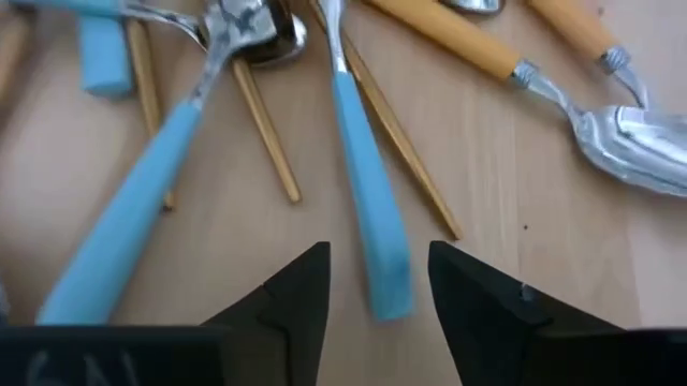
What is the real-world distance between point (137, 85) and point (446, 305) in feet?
0.429

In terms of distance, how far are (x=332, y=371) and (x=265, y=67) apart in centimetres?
11.3

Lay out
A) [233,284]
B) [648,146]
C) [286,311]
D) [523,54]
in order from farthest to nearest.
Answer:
[523,54]
[648,146]
[233,284]
[286,311]

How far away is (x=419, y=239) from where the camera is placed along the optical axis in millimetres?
124

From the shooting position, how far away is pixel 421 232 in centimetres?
12.5

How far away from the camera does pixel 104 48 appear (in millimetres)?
122

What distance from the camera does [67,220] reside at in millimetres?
111

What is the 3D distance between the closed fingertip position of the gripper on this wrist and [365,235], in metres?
0.008

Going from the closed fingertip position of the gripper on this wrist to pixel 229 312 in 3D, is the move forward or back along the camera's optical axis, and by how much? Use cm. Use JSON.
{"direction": "back", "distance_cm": 4.7}

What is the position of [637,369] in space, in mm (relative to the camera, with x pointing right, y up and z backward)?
(33, -20, -39)

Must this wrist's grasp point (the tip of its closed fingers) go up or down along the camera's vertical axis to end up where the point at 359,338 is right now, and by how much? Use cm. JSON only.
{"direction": "down", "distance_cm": 2.8}

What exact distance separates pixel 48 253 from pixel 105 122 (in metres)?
0.047

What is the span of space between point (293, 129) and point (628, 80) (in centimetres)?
15.1

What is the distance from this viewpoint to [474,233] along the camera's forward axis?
5.01 inches

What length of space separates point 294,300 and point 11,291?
0.316 feet

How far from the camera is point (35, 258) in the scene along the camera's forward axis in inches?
4.16

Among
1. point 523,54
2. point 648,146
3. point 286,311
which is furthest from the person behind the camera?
point 523,54

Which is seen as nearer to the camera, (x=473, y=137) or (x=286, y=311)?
(x=286, y=311)

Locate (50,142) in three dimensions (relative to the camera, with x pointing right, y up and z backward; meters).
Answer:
(-0.102, 0.018, -0.118)

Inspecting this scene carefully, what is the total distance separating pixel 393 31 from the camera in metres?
0.153

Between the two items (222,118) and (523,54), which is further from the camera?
(523,54)

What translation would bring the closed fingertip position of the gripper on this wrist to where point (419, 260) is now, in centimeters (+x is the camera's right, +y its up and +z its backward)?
(1.5, -0.5, -1.2)

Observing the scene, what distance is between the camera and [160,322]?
0.343 ft

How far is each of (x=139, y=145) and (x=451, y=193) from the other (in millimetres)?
115

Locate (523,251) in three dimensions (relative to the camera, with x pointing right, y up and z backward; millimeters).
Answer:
(65, -21, -127)

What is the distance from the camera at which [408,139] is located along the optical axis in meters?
0.133

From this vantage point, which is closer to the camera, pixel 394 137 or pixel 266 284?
pixel 266 284
